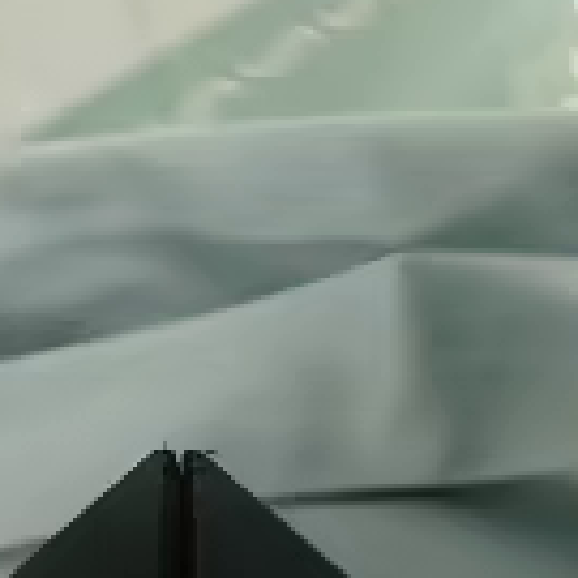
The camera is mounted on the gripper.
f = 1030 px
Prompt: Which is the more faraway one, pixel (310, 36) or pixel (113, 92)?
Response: pixel (310, 36)

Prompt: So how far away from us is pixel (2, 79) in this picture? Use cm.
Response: roughly 23.9 centimetres

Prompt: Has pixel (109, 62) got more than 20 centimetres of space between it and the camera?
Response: yes

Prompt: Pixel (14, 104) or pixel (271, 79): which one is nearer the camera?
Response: pixel (14, 104)

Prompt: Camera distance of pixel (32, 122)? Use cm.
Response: roughly 24.7 centimetres

